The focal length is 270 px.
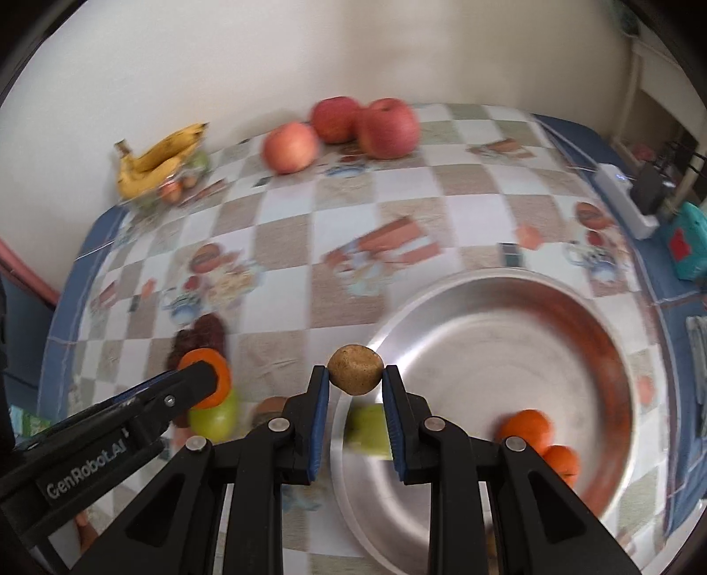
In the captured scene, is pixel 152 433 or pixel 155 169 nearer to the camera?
pixel 152 433

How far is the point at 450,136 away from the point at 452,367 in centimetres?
30.1

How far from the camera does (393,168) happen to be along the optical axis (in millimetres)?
274

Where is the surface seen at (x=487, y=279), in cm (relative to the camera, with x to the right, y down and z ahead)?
(9.2, -1.7, 16.8)

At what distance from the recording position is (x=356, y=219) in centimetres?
24.5

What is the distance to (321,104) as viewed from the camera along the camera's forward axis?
28.3cm

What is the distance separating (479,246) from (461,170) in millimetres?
105

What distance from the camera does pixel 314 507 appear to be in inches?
5.89

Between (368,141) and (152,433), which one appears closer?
(152,433)

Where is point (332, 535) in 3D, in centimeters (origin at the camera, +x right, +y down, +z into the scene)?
(-1.4, 16.1, 13.8)

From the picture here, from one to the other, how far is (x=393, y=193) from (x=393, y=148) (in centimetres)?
6.4

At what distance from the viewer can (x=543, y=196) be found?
21.6 cm

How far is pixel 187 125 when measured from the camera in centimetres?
34.4

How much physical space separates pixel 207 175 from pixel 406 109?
328 millimetres

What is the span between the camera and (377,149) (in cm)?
27.0

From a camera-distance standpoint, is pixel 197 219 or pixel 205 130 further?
pixel 205 130

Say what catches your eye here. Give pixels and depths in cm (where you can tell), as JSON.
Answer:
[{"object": "green apple", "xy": [368, 426], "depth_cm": 14.1}, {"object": "wide shiny metal basin", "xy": [509, 318], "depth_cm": 17.8}, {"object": "white power strip", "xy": [618, 194]}]

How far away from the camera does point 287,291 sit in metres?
0.230
